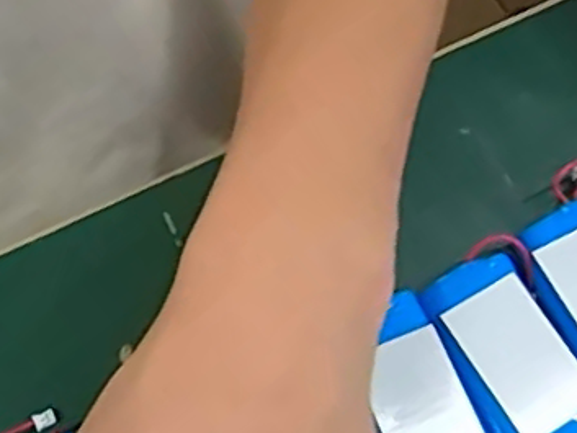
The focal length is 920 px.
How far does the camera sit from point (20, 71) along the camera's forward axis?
0.294m

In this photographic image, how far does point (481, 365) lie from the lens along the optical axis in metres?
0.299

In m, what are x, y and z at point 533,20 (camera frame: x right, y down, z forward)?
(0.099, -0.078, 0.374)

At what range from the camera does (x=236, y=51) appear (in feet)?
1.306

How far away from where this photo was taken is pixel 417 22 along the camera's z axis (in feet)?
0.961

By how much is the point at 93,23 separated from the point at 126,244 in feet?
0.268

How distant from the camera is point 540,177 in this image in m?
0.344

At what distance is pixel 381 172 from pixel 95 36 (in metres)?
0.108

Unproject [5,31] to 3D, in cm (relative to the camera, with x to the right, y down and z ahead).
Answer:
(-8.5, -5.5, 27.8)

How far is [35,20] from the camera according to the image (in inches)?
11.10

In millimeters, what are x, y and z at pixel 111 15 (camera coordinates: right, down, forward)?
(-57, -65, 300)

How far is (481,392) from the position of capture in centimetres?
29.6

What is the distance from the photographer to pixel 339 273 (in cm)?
24.4

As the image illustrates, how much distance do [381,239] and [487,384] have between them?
7.6 cm

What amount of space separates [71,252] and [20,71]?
0.237 feet

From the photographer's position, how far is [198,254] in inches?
9.52

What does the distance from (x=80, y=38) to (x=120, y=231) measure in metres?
0.074
